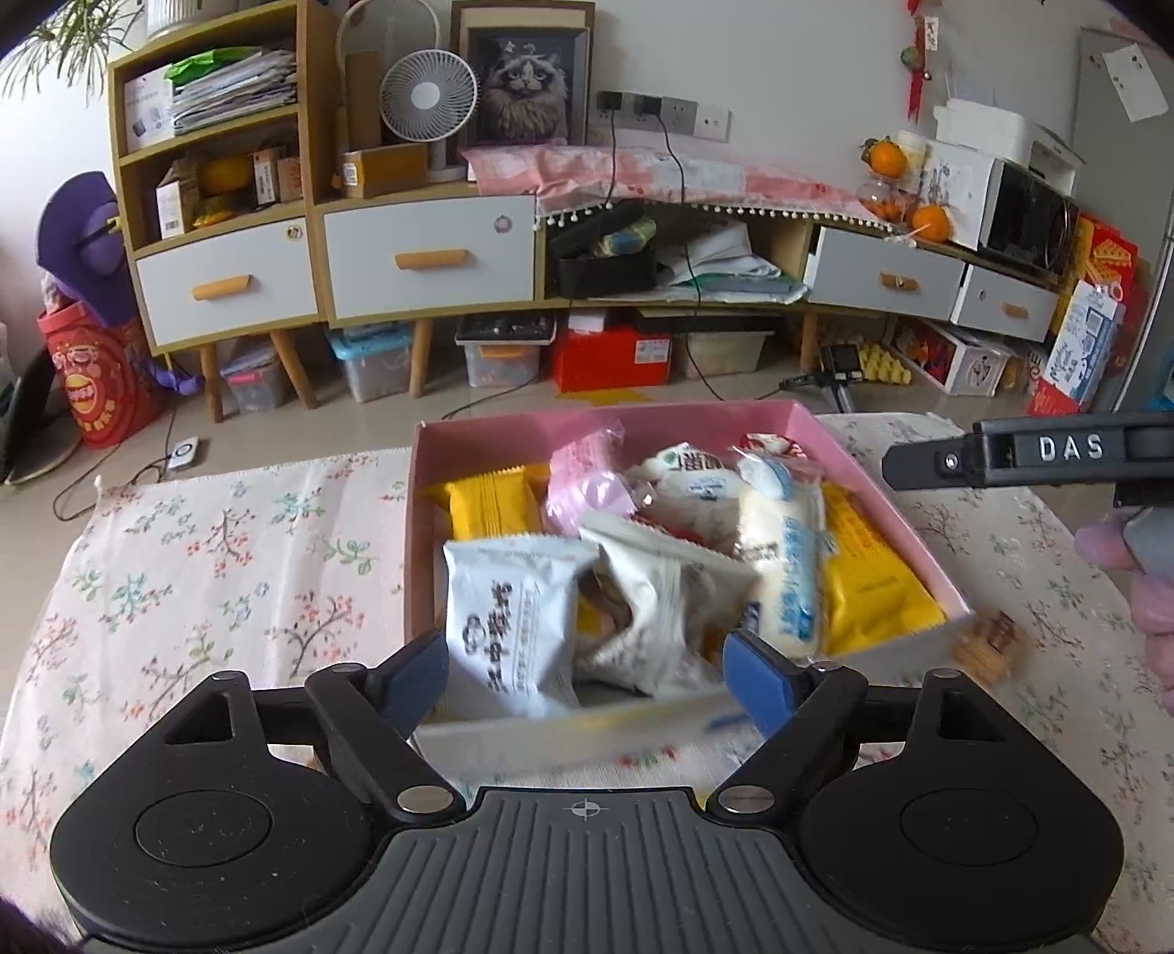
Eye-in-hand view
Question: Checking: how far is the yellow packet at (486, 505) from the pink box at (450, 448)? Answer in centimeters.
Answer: about 7.9 centimeters

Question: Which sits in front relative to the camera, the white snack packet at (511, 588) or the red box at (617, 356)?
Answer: the white snack packet

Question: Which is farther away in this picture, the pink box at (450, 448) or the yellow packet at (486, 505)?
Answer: the pink box

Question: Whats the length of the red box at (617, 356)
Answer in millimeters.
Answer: about 235 millimeters

